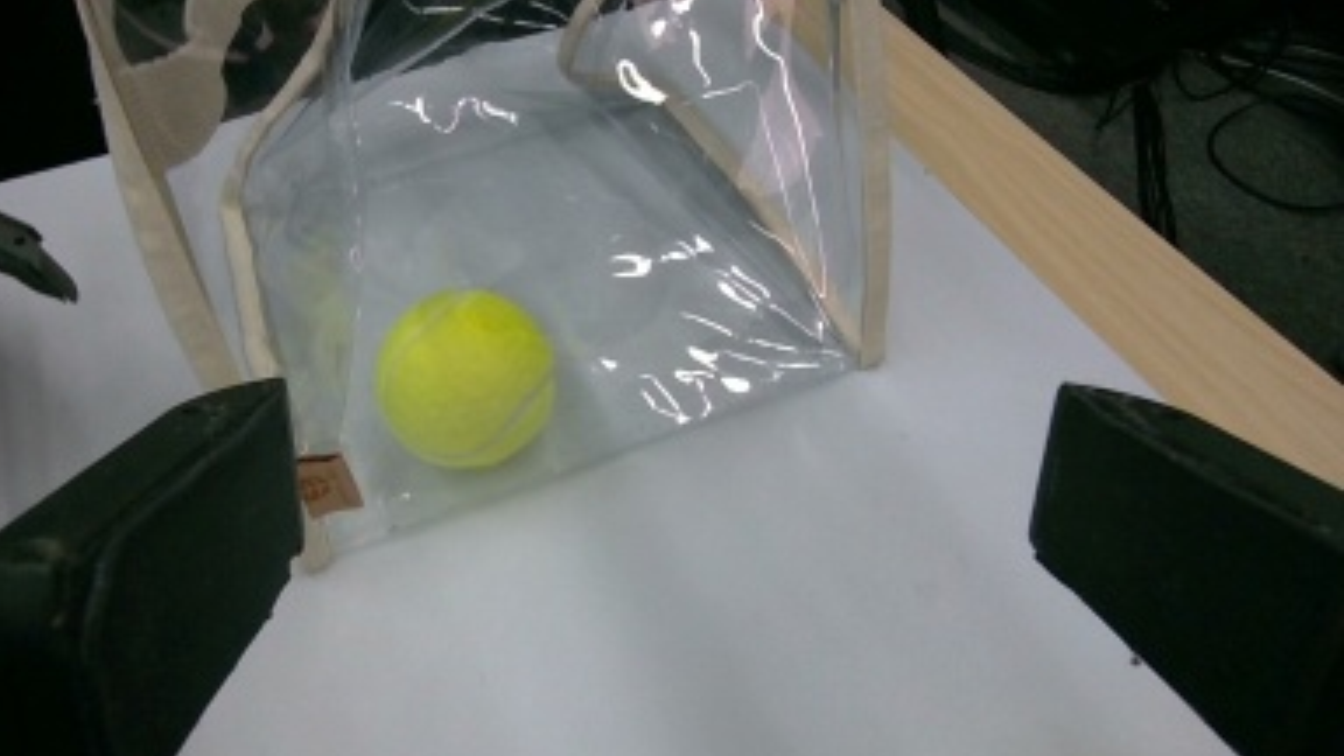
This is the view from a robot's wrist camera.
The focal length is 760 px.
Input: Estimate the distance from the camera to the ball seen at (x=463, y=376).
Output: 258 mm
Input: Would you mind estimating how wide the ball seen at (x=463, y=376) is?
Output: 63 mm
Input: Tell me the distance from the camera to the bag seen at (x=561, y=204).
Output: 387 mm
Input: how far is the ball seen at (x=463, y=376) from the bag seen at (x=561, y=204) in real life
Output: 157 mm
